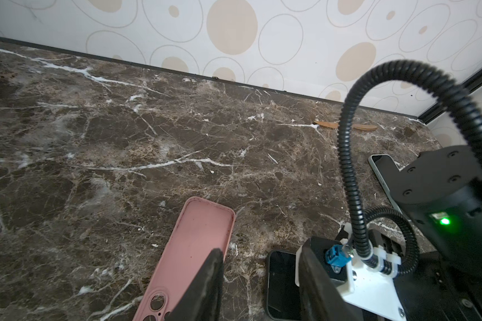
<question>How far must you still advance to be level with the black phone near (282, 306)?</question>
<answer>~72 mm.</answer>
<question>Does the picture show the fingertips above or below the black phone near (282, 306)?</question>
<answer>Above.</answer>
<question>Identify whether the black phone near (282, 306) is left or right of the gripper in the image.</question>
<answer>Right.</answer>
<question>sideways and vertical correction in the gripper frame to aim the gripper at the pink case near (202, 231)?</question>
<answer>77 mm to the left and 116 mm down.</answer>
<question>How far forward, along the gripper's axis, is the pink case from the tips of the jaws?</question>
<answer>~125 mm.</answer>
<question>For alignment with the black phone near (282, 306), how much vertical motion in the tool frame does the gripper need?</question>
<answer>185 mm down.</answer>
